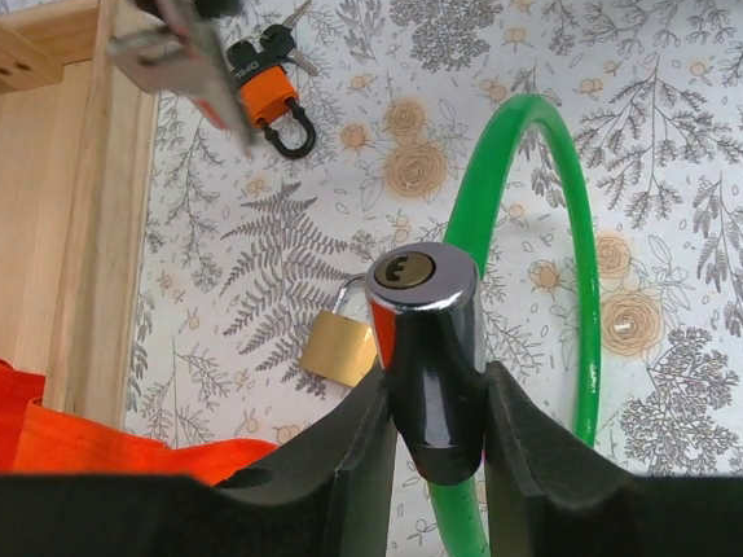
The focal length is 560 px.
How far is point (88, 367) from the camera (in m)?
0.358
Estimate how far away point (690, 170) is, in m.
0.339
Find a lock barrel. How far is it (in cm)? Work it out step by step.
Location: (422, 277)
Edges: (383, 368), (484, 359)
Span in pixels = sqrt((484 - 383)^2 + (368 - 359)^2) = 101 px
Physical span ≈ 2.0 cm
Depth = focal length * physical span / span in pixels = 560 * 2.0 / 101 = 11.1 cm
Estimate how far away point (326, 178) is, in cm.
39.5
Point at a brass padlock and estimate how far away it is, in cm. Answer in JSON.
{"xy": [339, 349], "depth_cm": 34.1}
